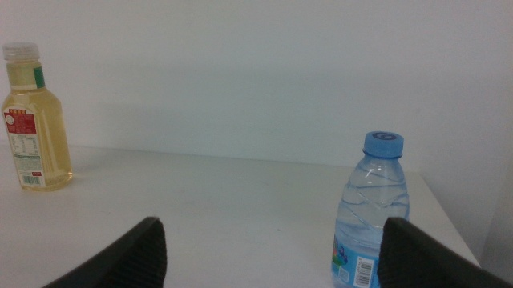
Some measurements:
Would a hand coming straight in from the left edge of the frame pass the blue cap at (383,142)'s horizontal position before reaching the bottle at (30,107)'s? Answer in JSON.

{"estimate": "no"}

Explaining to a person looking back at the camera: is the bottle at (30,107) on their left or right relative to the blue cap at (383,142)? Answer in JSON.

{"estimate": "right"}

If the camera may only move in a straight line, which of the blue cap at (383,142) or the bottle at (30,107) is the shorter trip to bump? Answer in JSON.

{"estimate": "the blue cap"}

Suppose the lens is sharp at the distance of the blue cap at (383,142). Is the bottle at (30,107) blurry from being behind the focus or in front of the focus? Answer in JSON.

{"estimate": "behind the focus"}

